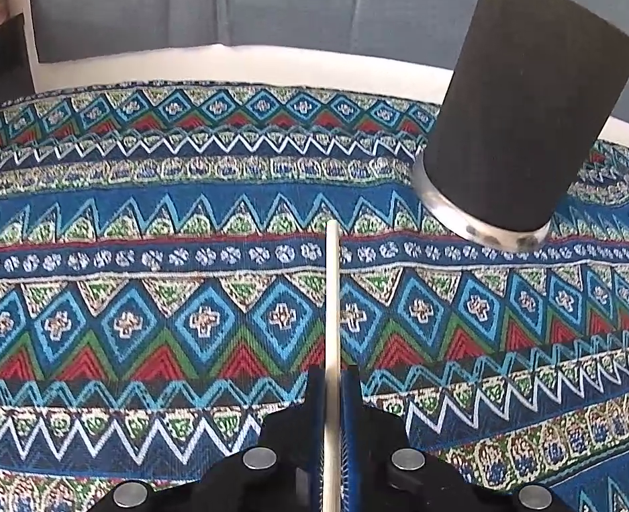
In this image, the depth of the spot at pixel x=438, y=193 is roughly 270 millimetres.
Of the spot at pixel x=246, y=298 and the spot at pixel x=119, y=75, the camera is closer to the spot at pixel x=246, y=298.
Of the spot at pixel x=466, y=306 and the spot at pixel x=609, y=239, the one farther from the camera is the spot at pixel x=609, y=239.
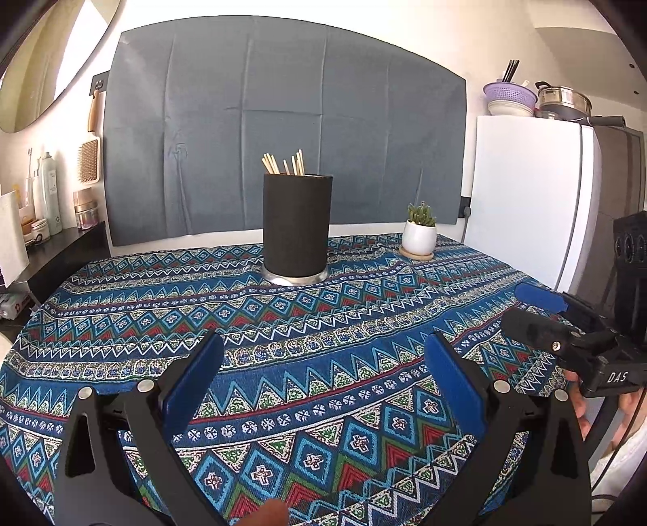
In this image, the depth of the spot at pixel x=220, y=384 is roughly 191 millimetres.
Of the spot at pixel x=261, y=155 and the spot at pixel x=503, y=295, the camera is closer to the spot at pixel x=503, y=295.
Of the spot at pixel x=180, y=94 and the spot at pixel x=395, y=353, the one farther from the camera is the spot at pixel x=180, y=94.
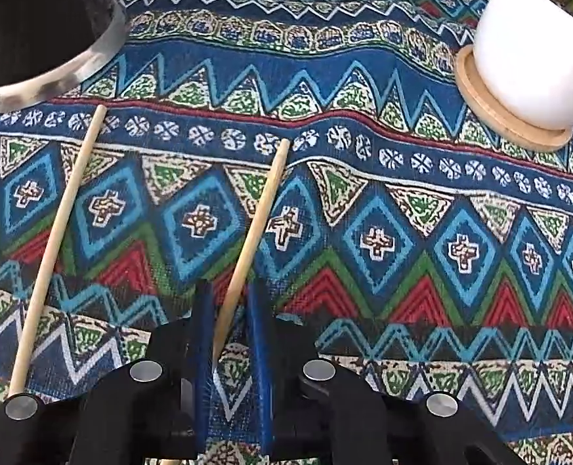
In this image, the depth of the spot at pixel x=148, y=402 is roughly 71 millimetres.
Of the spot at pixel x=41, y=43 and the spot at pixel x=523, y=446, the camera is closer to the spot at pixel x=523, y=446.
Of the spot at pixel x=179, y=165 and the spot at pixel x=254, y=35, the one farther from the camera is the spot at pixel x=254, y=35.
